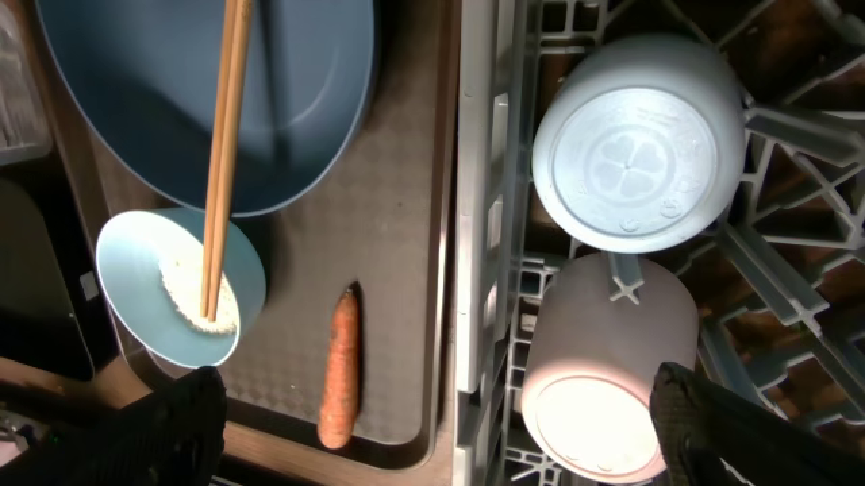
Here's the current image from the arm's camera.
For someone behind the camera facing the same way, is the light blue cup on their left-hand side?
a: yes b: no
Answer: a
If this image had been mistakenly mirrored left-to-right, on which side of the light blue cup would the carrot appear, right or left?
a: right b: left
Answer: b
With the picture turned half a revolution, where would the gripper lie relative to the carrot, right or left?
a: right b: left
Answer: b
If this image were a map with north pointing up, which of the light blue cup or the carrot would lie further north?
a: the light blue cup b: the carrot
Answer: a
